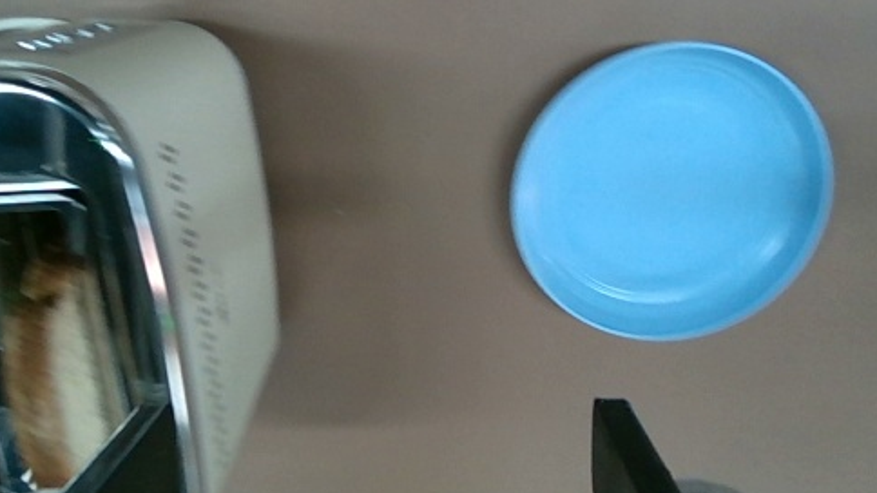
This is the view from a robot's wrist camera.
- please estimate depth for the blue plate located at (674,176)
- 452 mm
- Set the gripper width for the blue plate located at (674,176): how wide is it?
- 202 mm
